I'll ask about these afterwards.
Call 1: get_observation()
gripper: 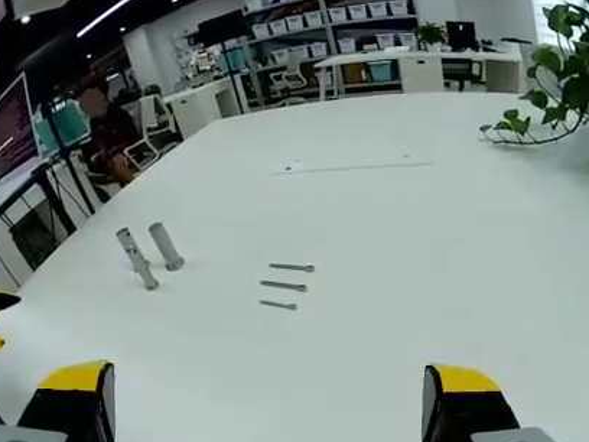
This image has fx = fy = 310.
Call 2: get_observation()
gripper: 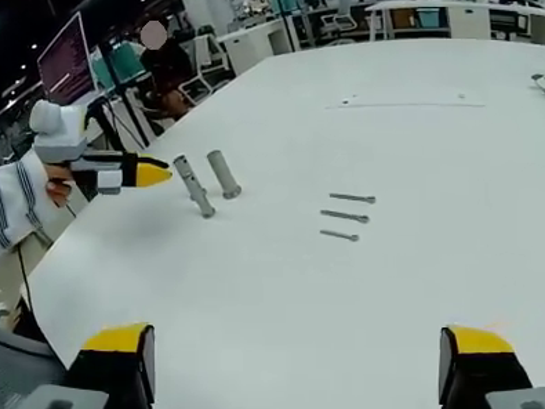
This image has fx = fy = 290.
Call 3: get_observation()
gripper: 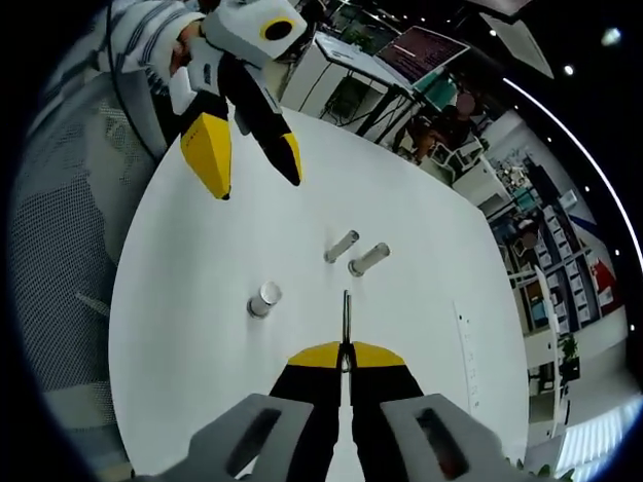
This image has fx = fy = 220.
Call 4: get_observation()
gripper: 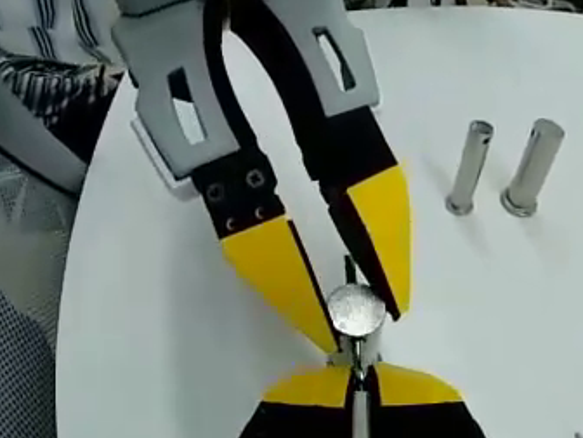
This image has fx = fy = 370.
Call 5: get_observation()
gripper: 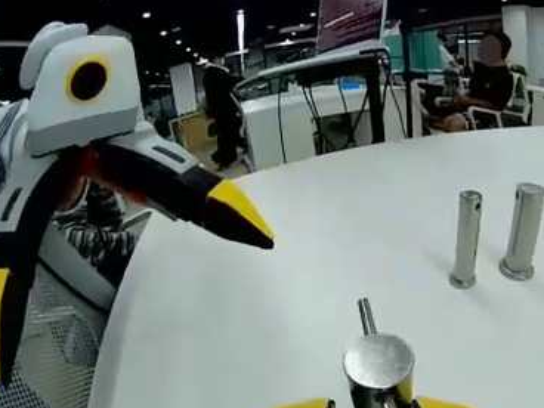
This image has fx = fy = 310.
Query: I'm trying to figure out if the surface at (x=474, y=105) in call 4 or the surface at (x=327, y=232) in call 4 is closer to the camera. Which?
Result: surface at (x=327, y=232) in call 4
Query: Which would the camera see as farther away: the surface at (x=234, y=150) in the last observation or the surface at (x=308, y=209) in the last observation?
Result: surface at (x=234, y=150) in the last observation
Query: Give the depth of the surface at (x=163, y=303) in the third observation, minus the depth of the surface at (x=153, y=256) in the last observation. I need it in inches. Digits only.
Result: -6.0
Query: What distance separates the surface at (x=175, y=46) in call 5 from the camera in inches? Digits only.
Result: 201.1
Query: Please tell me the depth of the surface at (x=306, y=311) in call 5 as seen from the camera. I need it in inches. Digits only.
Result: 7.4
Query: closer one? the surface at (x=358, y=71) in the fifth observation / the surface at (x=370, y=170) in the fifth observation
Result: surface at (x=370, y=170) in the fifth observation
